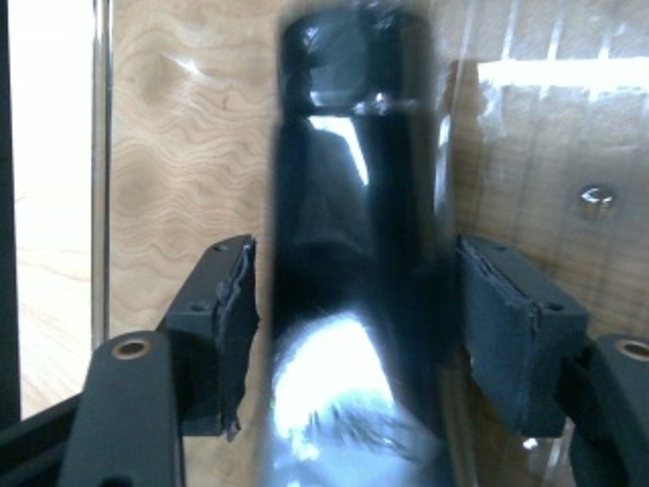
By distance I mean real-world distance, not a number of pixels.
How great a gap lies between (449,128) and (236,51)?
0.085 metres

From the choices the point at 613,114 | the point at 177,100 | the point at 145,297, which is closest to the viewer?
the point at 613,114

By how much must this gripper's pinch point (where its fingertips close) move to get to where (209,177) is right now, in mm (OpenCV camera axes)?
(-51, -32, 59)

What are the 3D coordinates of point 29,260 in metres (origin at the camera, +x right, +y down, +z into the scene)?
(-0.187, 0.011, 0.274)

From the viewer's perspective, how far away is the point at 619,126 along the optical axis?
97 millimetres

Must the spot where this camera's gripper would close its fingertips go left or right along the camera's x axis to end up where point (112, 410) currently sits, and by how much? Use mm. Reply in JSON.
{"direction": "left", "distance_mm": 33}

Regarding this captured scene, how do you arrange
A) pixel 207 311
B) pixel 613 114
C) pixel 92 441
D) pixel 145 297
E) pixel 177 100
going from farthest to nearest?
1. pixel 145 297
2. pixel 177 100
3. pixel 613 114
4. pixel 207 311
5. pixel 92 441

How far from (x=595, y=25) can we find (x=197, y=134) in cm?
13.3

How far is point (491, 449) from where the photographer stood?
0.362 feet

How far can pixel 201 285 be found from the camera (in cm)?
7.9

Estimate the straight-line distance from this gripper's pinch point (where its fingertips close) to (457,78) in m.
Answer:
0.056

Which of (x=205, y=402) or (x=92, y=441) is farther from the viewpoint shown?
(x=205, y=402)

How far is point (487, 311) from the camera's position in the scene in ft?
0.272

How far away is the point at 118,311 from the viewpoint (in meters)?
0.221

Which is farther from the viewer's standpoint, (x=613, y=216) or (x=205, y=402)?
(x=613, y=216)

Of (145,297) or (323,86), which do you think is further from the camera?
(145,297)

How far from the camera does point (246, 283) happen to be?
0.286 feet

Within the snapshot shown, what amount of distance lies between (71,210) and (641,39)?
0.250 meters

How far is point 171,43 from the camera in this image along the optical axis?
0.175 m

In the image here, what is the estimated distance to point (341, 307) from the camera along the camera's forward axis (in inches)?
3.25

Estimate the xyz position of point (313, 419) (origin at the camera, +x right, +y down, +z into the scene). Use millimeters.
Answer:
(-2, 33, 82)

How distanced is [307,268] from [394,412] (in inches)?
1.21

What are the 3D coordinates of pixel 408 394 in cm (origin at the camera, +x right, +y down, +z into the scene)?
(1.5, 2.7, 8.0)

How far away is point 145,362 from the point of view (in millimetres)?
64

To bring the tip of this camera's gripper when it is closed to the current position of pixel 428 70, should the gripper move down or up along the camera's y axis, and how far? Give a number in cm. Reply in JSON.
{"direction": "up", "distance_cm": 3.9}

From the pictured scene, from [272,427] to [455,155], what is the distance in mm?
81

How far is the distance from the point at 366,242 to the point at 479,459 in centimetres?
7.8
